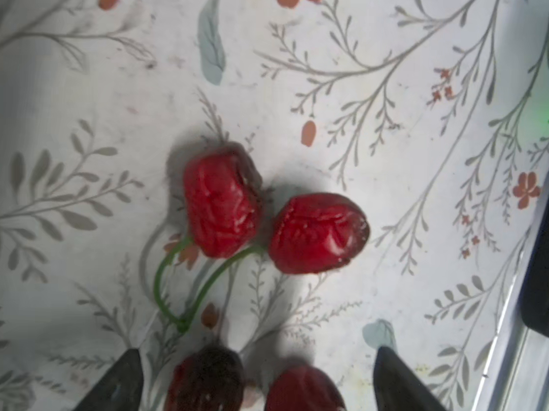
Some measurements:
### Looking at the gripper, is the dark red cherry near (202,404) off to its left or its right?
left

